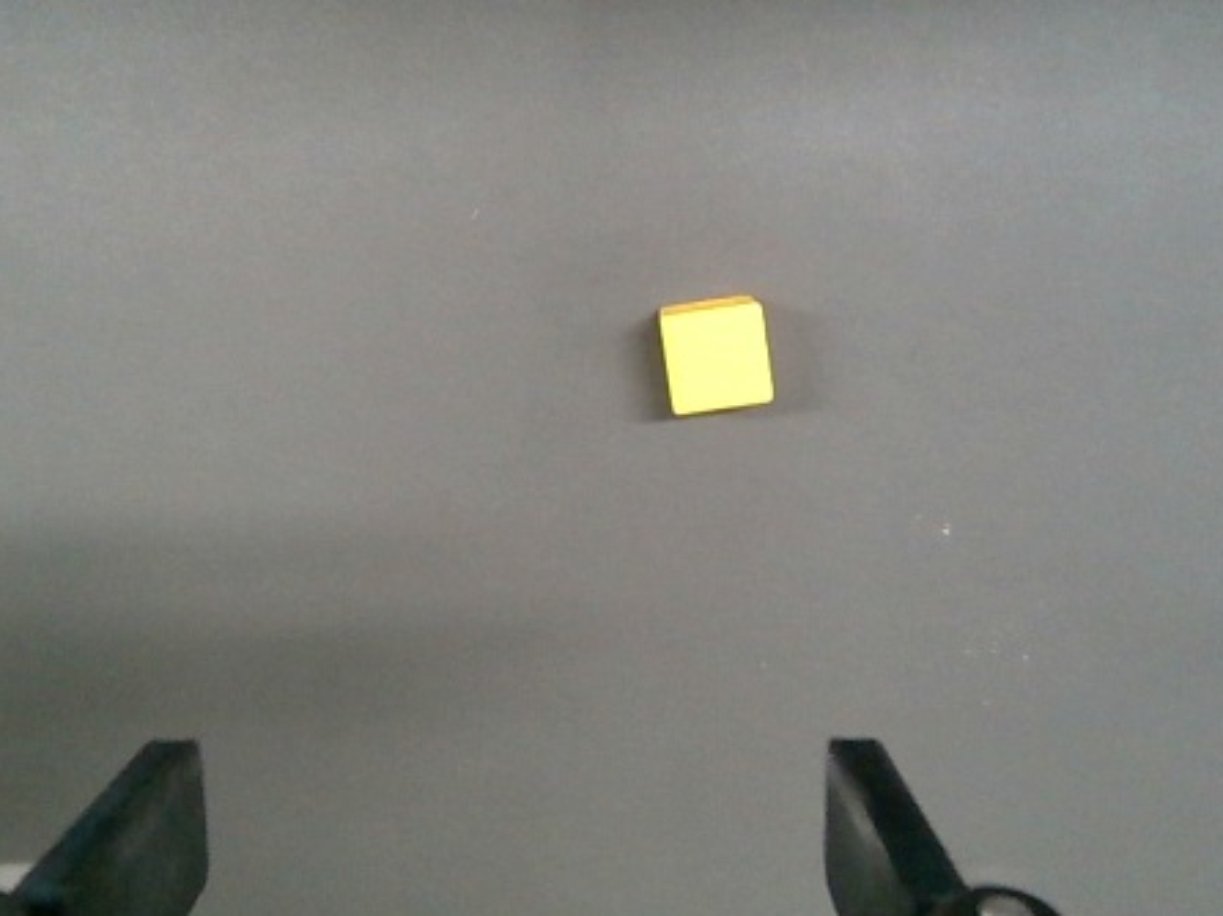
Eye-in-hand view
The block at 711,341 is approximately five centimetres in width.
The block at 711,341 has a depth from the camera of fifty-two centimetres.
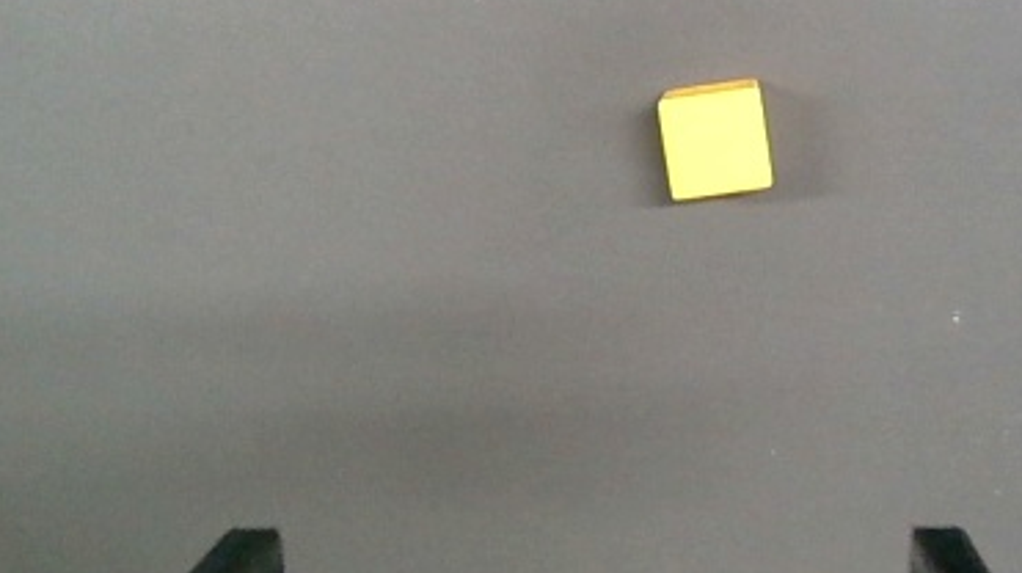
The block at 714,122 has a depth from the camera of fifty-two centimetres.
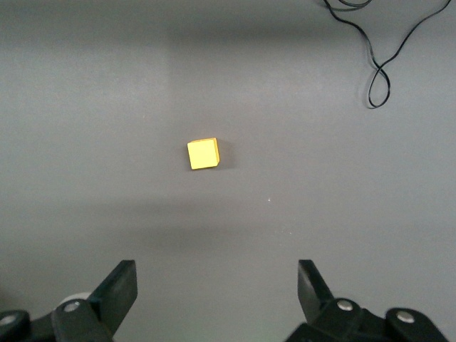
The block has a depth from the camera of fifty-two centimetres.
